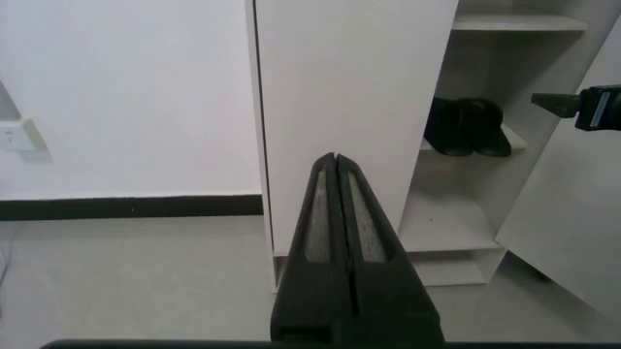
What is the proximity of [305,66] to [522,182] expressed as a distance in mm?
407

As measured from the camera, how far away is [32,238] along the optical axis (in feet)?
2.187

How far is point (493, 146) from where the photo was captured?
1.504 ft

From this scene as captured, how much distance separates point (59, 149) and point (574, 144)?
866mm

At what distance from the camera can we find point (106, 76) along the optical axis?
549 millimetres

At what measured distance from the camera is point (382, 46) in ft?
1.097

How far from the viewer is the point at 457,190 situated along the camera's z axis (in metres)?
0.655

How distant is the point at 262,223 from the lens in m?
0.707

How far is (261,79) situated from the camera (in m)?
0.343

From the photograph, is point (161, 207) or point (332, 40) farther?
point (161, 207)

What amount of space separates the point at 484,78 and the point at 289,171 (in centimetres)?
43.4

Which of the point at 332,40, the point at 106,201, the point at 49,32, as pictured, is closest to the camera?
the point at 332,40

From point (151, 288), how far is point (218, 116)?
1.149ft

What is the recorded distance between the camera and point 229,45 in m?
0.534

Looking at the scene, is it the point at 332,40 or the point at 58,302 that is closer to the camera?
the point at 332,40

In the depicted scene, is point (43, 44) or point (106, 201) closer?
point (43, 44)

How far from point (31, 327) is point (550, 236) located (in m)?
0.870

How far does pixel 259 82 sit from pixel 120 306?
1.632 ft

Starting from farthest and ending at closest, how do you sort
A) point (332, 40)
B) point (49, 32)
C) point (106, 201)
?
1. point (106, 201)
2. point (49, 32)
3. point (332, 40)

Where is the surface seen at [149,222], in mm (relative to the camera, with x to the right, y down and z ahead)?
(-353, 103, 703)

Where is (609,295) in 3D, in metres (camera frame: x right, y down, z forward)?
(0.428, 0.168, 0.437)

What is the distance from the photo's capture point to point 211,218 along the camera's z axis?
0.714m

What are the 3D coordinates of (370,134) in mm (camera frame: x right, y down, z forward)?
(78, -53, 395)
